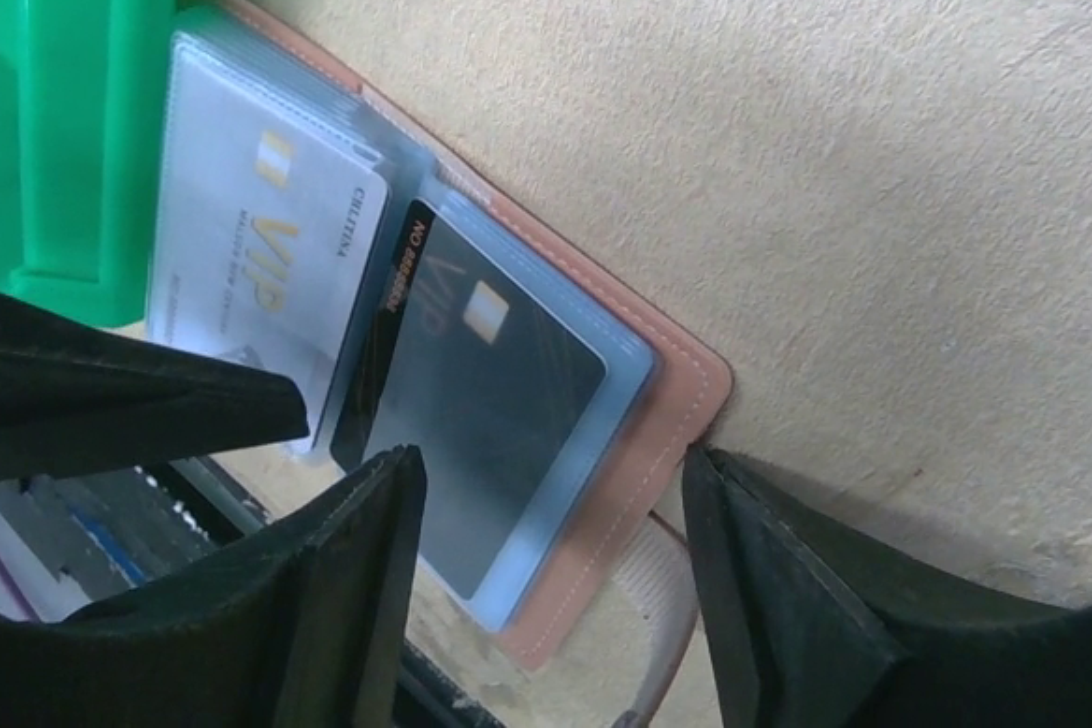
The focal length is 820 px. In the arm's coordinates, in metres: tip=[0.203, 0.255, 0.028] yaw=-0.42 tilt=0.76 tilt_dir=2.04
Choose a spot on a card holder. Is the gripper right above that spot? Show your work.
Card holder: at (692, 380)
Going straight down, the gripper lands at: (585, 413)
Offset right in the image ≈ 0.017 m
Offset up in the image ≈ 0.009 m
Image right, in the arm's axes = (cos(yaw), sin(yaw)) = (cos(-0.42), sin(-0.42)) = (0.913, -0.408)
Image up, in the arm's axes = (-sin(yaw), cos(yaw)) = (0.408, 0.913)
Move = offset right × image right + offset up × image up = 0.017 × (0.913, -0.408) + 0.009 × (0.408, 0.913) = (0.019, 0.001) m
New position = tip + move = (0.203, 0.255) + (0.019, 0.001) = (0.222, 0.256) m
Length of the move = √(0.019² + 0.001²) = 0.019 m
Lined up (within 0.02 m)? 0.019 < 0.02, so yes
